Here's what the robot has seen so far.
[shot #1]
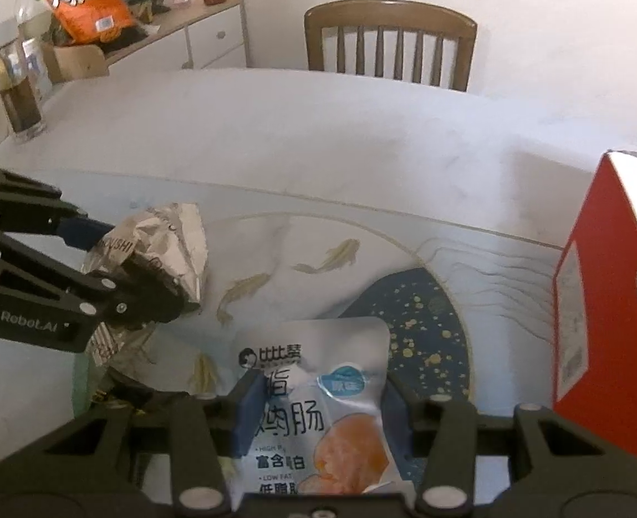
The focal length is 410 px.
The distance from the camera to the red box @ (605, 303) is 165 millimetres.
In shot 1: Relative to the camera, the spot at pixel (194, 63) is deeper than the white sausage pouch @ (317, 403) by 828 millimetres.
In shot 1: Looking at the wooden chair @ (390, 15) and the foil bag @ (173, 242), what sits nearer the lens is the foil bag.
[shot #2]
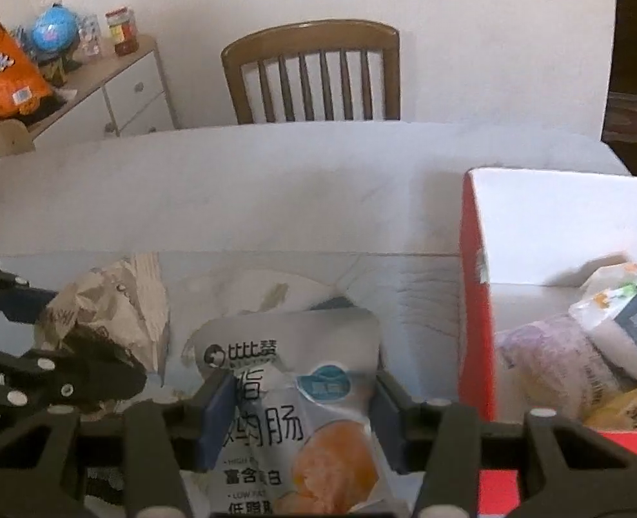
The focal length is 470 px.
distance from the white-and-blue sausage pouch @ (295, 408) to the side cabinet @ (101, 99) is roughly 1108 millimetres
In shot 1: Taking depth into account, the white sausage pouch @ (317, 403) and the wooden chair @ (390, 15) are 1079 millimetres apart.
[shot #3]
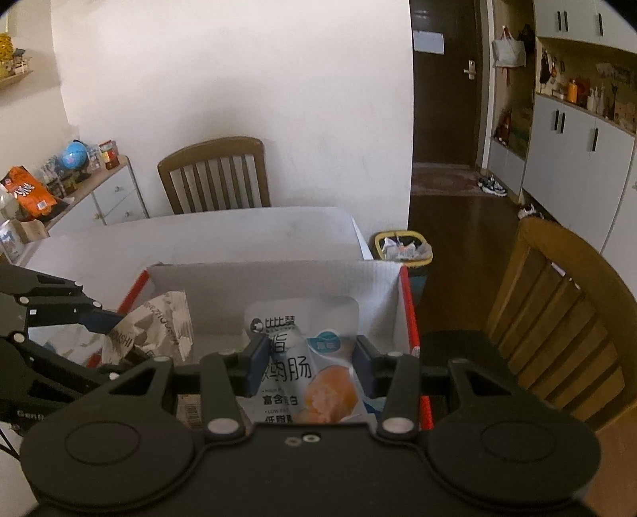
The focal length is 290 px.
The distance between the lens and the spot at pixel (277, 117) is 1057 millimetres.
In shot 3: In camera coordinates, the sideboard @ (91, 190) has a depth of 929 millimetres.
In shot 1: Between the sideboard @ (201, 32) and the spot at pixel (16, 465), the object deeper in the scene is the sideboard @ (201, 32).
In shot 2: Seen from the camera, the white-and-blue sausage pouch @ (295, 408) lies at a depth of 135 millimetres.
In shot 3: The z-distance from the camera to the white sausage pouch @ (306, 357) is 136 millimetres.
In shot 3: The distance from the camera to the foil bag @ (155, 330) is 170 millimetres.
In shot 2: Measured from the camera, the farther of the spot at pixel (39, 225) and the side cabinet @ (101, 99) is the side cabinet @ (101, 99).
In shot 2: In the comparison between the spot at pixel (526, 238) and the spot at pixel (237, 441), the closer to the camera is the spot at pixel (237, 441).
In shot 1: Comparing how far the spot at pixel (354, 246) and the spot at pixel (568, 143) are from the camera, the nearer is the spot at pixel (354, 246).
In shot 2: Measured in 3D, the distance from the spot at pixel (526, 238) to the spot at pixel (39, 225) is 580 millimetres.
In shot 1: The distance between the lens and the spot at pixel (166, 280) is 185 millimetres.
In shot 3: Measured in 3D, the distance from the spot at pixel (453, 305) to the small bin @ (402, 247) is 418 millimetres.
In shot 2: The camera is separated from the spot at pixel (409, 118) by 1302 millimetres.
